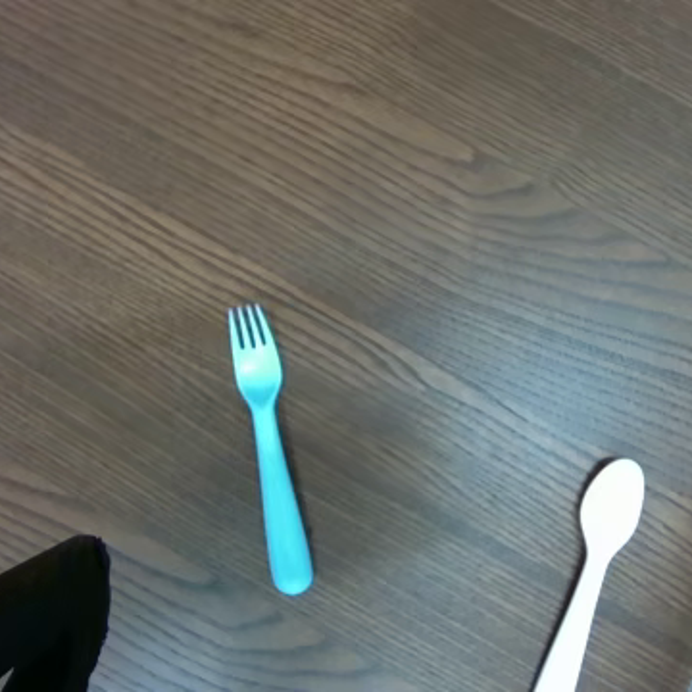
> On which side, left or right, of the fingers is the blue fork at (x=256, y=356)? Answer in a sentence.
The blue fork lies to the gripper's left.
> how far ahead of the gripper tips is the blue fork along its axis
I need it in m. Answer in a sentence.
The blue fork lies ahead of the gripper tips, along the gripper axis, by 0.235 metres.
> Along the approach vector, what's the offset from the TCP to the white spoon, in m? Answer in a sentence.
Looking down the gripper's axis, the fingertips are behind the white spoon by 0.203 metres.
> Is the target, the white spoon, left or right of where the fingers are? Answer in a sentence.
With respect to the fingers, the white spoon is located on the right.
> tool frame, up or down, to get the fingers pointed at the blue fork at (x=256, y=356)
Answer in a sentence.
In the gripper frame, the vertical direction toward the blue fork at (x=256, y=356) is down.
